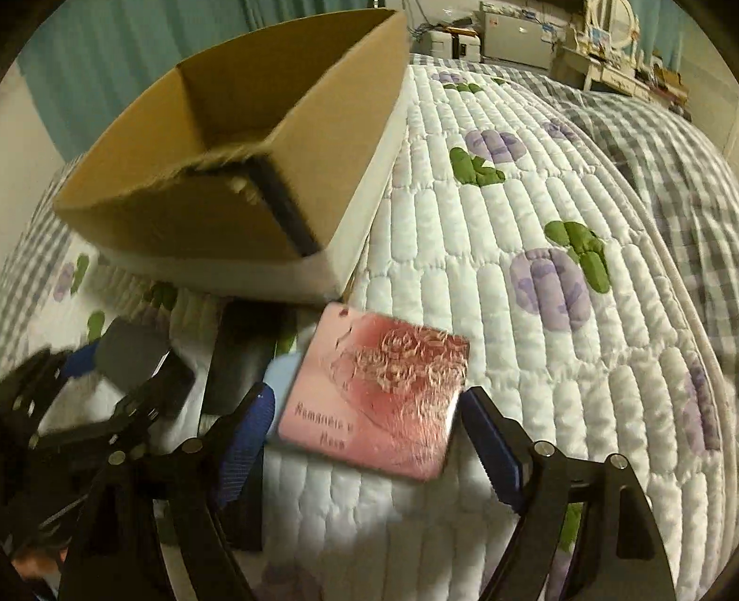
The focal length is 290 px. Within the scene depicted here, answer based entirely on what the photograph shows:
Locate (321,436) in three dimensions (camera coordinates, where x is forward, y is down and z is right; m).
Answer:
(0.102, 0.052, -0.018)

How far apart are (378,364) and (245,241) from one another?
69mm

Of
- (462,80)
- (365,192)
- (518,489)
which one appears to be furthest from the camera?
(462,80)

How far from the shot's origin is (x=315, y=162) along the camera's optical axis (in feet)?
0.267

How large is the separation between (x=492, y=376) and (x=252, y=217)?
11.1 cm

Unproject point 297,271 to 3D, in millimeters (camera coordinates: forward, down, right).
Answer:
(110, -11, -28)

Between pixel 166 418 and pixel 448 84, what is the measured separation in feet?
1.250

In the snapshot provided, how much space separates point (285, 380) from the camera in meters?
0.123

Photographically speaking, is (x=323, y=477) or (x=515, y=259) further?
(x=515, y=259)

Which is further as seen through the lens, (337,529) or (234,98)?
(234,98)

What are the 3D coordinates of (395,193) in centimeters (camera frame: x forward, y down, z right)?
(17.7, -6.8, 1.7)

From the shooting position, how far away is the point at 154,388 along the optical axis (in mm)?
107

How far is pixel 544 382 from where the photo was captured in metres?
0.107

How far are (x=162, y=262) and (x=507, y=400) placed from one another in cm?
17.6

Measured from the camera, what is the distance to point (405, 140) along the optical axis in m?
0.201

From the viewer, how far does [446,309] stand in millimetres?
135

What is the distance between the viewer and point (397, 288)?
147mm

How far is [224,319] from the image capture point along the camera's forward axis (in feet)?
0.543

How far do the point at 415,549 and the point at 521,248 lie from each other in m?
0.154

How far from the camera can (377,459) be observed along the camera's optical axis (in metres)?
0.097

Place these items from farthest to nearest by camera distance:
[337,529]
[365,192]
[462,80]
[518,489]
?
[462,80] → [365,192] → [337,529] → [518,489]

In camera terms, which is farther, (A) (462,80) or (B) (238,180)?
(A) (462,80)

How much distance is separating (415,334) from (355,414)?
0.137 feet
